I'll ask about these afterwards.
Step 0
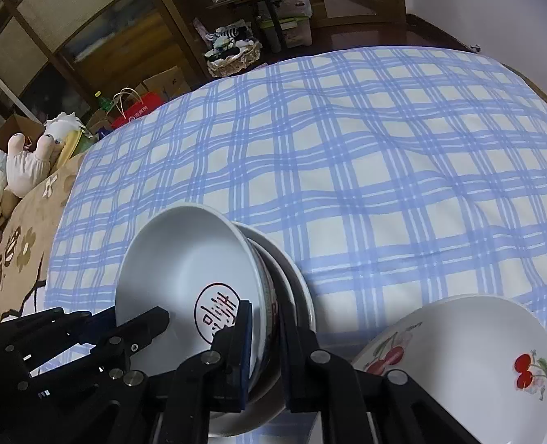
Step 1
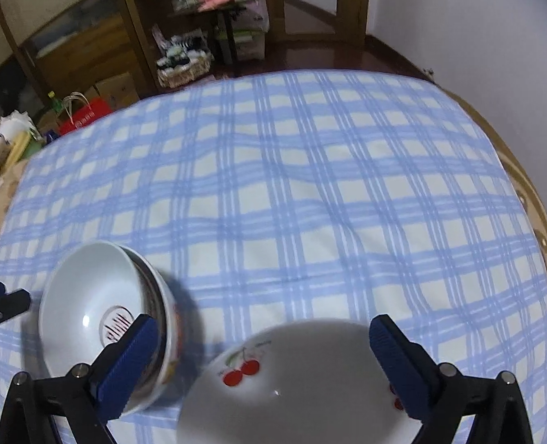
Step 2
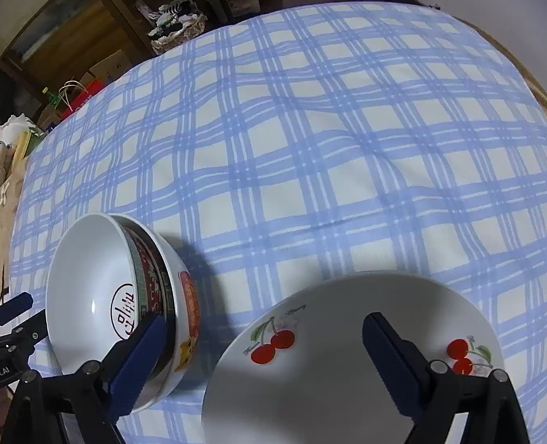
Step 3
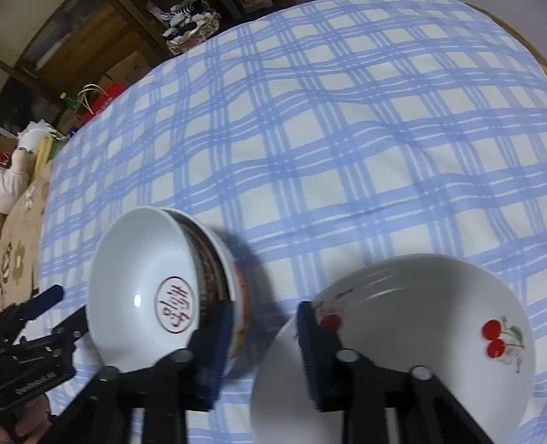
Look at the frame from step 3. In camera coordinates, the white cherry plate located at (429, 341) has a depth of 0.122 m.
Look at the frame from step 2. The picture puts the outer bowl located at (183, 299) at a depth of 0.123 m.
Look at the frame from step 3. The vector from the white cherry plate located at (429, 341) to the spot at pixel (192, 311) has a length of 0.157 m.
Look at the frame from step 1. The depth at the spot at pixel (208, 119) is 0.313 m.
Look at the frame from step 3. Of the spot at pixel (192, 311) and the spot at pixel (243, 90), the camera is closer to the spot at pixel (192, 311).
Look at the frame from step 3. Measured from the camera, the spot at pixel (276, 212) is 0.184 m away.
